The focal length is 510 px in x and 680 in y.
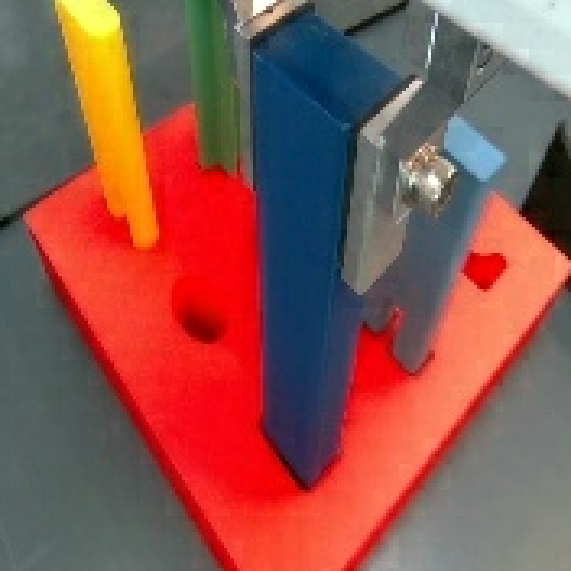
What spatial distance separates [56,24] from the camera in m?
0.36

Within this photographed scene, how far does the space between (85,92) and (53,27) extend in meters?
0.15

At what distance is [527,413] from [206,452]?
19.7 centimetres

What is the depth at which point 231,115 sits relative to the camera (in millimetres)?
293

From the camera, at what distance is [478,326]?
272 millimetres

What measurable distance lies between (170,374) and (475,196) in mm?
153

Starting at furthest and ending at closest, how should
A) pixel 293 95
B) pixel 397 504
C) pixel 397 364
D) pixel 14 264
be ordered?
pixel 14 264 > pixel 397 364 > pixel 397 504 > pixel 293 95

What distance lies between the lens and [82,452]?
281 millimetres

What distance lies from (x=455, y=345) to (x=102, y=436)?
19.9 cm

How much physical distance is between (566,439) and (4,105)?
15.53 inches

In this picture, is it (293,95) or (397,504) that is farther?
(397,504)

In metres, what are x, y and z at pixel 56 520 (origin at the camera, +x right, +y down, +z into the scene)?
(-0.120, 0.093, 0.262)

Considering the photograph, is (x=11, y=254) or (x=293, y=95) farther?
(x=11, y=254)

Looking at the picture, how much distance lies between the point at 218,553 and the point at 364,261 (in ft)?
0.49

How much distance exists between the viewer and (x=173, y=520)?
265 mm

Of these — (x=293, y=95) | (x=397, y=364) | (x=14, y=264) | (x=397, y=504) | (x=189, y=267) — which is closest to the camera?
(x=293, y=95)

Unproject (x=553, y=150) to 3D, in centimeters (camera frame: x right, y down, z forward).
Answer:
(17.1, -6.4, 32.5)

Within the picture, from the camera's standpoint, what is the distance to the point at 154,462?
0.28 meters

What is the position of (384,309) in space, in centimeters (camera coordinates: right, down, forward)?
(5.0, 0.9, 25.5)

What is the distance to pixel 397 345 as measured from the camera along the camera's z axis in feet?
0.83

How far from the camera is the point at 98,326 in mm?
262

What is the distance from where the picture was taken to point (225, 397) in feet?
0.81

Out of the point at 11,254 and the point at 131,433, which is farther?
the point at 11,254
